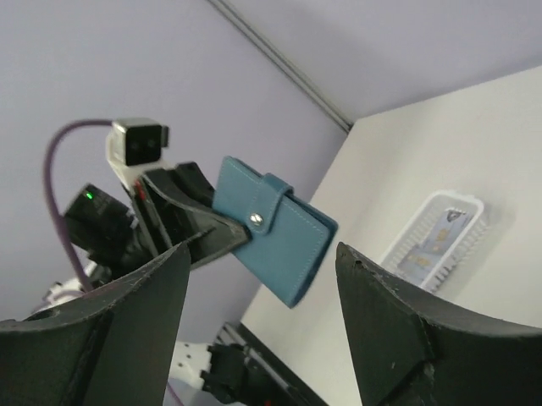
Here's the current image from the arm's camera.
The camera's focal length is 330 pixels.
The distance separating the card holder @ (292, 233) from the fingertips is 3.1in.
